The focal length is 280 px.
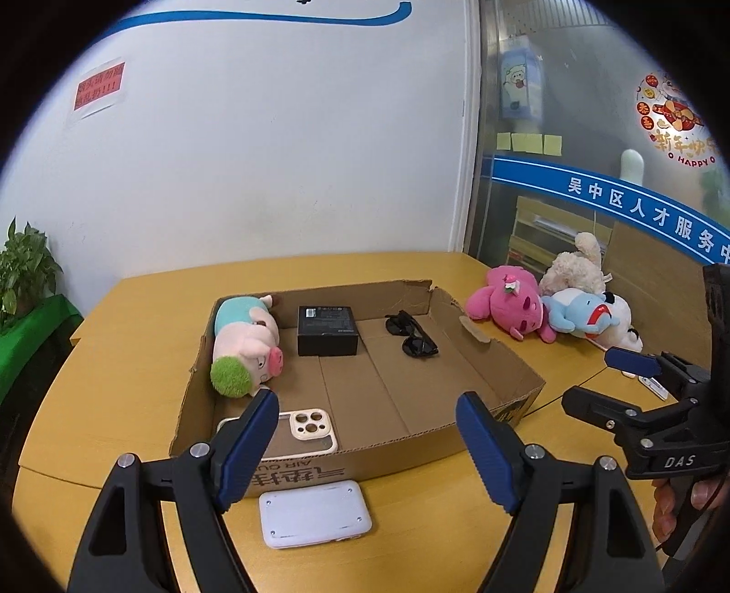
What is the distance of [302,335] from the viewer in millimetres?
436

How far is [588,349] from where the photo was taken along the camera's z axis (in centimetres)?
52.9

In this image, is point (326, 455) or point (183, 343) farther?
point (183, 343)

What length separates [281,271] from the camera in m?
0.801

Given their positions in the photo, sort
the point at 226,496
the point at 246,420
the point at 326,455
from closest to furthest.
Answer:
the point at 226,496, the point at 246,420, the point at 326,455

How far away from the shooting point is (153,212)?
2.190 ft

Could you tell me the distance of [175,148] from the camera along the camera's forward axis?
598 millimetres

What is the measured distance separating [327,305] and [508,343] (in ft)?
1.260

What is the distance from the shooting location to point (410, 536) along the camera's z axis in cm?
21.8

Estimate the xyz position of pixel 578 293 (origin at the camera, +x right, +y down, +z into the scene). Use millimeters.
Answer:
(499, -50, 518)

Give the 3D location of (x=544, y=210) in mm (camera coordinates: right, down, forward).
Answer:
(607, -355, 766)

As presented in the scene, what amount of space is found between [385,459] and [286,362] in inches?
9.68

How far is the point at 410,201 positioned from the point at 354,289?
588 millimetres

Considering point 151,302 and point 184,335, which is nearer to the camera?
point 184,335

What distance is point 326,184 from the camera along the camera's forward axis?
0.837m

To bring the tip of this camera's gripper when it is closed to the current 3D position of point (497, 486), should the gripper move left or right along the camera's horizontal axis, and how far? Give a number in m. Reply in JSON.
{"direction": "right", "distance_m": 0.042}

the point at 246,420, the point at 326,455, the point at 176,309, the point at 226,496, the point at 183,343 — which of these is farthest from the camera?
the point at 176,309

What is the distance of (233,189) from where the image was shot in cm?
74.3

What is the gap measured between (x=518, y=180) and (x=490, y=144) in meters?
0.207

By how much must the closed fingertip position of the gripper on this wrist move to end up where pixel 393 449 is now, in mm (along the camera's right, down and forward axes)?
(27, 93, 115)

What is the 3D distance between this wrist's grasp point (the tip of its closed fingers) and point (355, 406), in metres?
0.259

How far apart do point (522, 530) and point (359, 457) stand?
0.689 feet

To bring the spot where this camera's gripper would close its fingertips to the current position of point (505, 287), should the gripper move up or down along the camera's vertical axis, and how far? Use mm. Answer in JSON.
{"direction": "up", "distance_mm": 93}

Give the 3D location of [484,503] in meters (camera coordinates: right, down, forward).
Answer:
(0.135, 0.216, 0.247)

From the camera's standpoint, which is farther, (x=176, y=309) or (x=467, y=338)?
(x=176, y=309)

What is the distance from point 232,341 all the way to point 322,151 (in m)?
0.709

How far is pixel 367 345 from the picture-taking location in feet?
1.631
